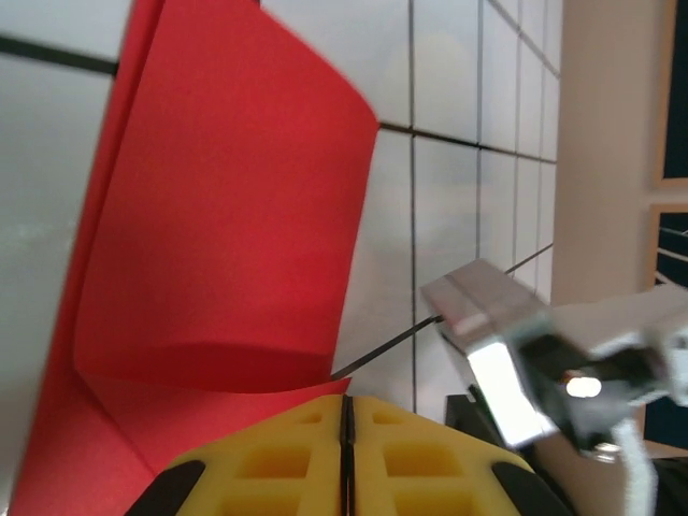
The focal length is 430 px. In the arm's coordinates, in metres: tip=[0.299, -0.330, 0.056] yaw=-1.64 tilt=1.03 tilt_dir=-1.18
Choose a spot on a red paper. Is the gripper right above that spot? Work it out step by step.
Red paper: at (209, 274)
Going straight down, the gripper lands at: (214, 376)
Gap right in the picture ≈ -0.001 m
Gap up in the picture ≈ 0.028 m
Picture right, in the arm's axes = (cos(yaw), sin(yaw)) = (cos(-1.64), sin(-1.64)) = (-0.069, -0.998)
Picture up, in the arm's axes = (-sin(yaw), cos(yaw)) = (0.998, -0.069)
Move = gap right · picture right + gap up · picture up = -0.001 · (-0.069, -0.998) + 0.028 · (0.998, -0.069) = (0.028, -0.001) m
New position = tip + move = (0.299, -0.330) + (0.028, -0.001) = (0.327, -0.331) m
Distance to move = √(0.028² + (-0.001)²) = 0.028 m
Lined up (within 0.02 m)? 0.028 ≥ 0.02, so no
